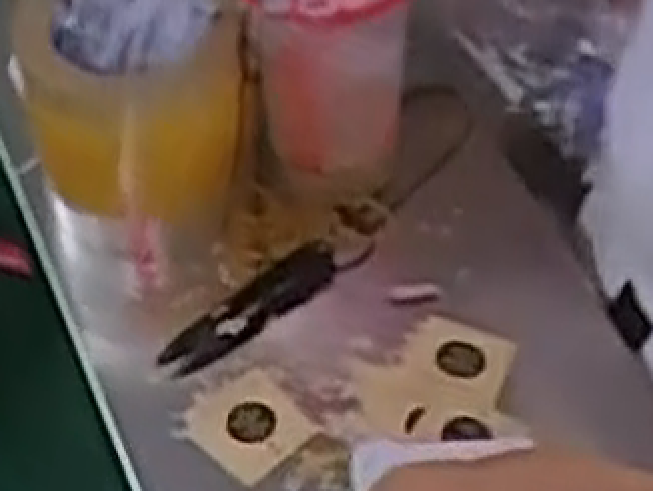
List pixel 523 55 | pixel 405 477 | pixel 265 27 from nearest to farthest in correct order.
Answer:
pixel 405 477 < pixel 265 27 < pixel 523 55

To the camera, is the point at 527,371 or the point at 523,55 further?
the point at 523,55

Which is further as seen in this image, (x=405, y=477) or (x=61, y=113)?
(x=61, y=113)

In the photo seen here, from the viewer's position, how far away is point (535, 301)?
0.804 meters

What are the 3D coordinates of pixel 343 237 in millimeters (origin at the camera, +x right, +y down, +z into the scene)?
(8, -4, 793)

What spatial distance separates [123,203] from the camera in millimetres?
776

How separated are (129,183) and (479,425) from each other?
0.679 ft

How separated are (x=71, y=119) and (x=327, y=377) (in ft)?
0.558

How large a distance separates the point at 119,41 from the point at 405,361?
8.07 inches

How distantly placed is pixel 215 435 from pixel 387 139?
0.548ft

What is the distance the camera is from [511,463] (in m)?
0.603

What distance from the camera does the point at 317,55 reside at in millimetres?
735

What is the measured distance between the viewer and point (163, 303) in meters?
0.791

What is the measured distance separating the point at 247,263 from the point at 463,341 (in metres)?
0.113

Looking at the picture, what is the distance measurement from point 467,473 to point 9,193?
0.344 metres

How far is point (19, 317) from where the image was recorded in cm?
76.6

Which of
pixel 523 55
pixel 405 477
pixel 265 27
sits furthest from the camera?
pixel 523 55

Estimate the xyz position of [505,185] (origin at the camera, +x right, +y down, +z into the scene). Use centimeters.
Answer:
(9.4, -3.1, 86.1)

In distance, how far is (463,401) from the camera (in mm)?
745

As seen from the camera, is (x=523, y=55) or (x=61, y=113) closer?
(x=61, y=113)

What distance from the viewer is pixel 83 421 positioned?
0.751 metres

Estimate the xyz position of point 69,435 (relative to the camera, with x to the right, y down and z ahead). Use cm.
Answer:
(-12.2, 9.0, 74.7)

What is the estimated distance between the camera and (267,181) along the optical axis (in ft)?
2.627
